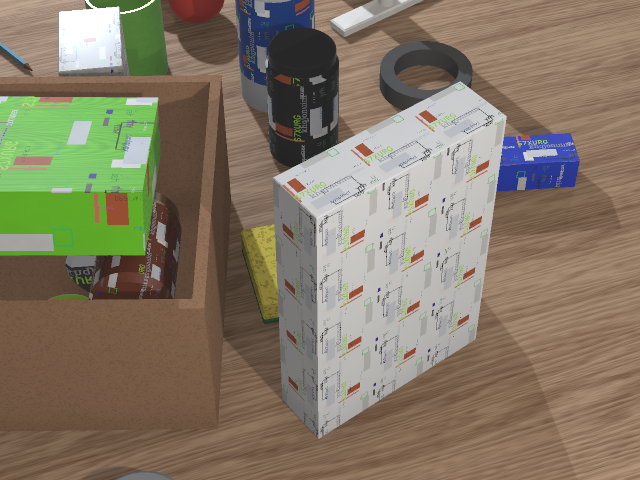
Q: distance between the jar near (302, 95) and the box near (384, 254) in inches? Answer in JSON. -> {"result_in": 13.0}
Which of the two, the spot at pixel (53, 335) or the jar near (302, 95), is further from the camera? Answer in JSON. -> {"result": "jar near (302, 95)"}
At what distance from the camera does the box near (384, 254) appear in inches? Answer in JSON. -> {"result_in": 38.8}
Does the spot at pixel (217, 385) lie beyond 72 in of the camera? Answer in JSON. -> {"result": false}
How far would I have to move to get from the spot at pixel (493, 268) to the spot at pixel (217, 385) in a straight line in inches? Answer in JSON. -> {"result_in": 12.6}
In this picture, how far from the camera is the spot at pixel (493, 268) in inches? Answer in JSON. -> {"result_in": 49.1}
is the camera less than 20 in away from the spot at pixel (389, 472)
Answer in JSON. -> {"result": false}
